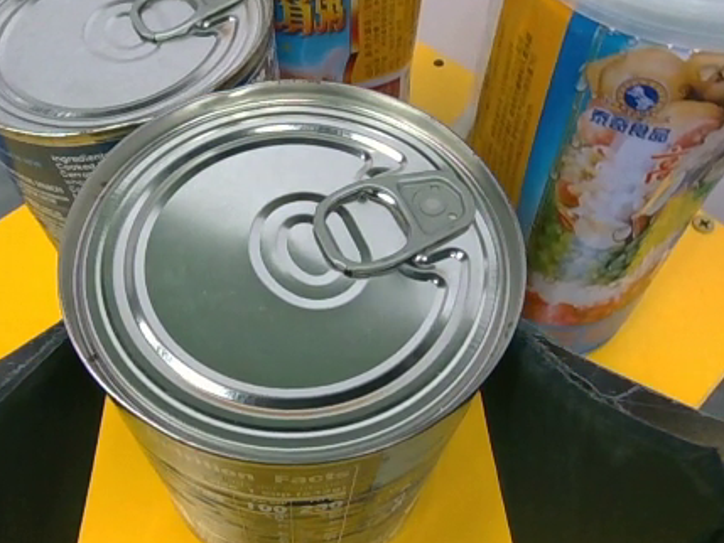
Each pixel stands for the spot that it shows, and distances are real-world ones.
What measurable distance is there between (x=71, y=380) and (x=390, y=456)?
5.8 cm

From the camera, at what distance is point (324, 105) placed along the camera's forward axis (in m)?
0.14

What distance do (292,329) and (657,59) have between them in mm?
85

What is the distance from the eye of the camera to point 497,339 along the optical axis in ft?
0.38

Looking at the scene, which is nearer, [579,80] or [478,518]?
[579,80]

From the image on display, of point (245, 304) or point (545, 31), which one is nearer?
point (245, 304)

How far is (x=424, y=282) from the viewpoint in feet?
0.40

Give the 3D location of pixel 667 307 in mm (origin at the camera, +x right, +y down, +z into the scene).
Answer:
(109, 13, 246)

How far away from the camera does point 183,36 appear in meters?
0.16

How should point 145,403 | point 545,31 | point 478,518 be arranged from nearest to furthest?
point 145,403
point 545,31
point 478,518

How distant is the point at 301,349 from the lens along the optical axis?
11.2cm

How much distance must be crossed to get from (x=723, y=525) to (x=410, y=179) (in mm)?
78

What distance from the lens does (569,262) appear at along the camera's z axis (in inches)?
7.09

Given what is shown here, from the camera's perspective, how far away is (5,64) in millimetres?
155

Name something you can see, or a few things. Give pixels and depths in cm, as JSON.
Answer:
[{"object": "wide can", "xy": [294, 270], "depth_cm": 12.0}]

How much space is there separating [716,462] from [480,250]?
0.196ft

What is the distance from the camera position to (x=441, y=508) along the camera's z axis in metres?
0.21

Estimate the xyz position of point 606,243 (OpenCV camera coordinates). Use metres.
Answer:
(0.061, -0.007, 0.171)
